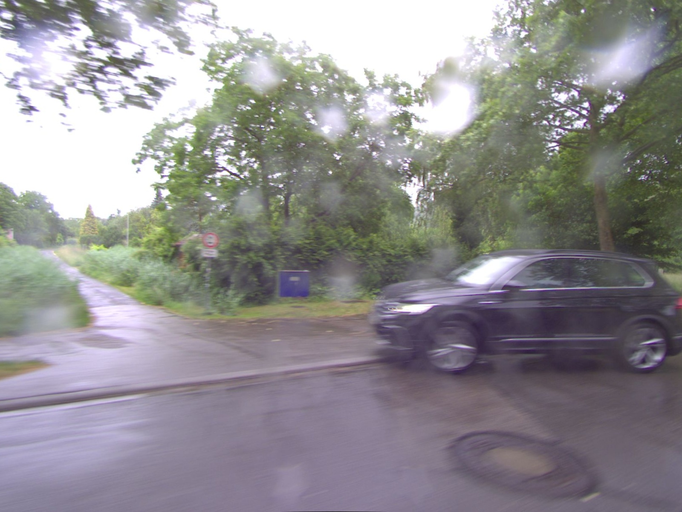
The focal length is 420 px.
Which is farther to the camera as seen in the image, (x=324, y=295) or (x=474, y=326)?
(x=324, y=295)

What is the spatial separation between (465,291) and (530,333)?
39.3 inches

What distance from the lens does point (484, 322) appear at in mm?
5530

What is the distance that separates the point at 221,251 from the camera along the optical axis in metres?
18.1

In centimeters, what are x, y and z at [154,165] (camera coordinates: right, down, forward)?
(-1084, -502, 2428)

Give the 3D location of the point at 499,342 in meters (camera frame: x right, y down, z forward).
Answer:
(2.08, 1.10, 5.53)

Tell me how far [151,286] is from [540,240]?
27890mm

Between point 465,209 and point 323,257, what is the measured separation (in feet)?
41.1

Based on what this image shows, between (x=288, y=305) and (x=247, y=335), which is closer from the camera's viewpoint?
(x=288, y=305)

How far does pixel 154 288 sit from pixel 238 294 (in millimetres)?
4000

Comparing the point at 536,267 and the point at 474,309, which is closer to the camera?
the point at 474,309

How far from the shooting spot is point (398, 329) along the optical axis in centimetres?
587

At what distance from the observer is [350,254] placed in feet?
67.9

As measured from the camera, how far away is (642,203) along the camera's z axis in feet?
94.6

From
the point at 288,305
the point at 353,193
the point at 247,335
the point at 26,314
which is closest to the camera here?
the point at 26,314

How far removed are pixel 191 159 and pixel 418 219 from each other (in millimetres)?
16519

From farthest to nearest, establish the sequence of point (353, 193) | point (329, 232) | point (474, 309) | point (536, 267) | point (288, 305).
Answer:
point (353, 193) > point (329, 232) > point (288, 305) > point (536, 267) > point (474, 309)

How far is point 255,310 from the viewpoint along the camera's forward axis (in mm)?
16599

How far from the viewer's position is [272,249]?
18.4 metres

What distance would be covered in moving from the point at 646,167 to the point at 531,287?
25.6m

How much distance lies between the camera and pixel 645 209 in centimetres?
2888

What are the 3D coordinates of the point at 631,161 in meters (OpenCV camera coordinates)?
(14.75, -4.63, 21.54)

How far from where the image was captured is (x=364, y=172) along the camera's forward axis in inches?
966
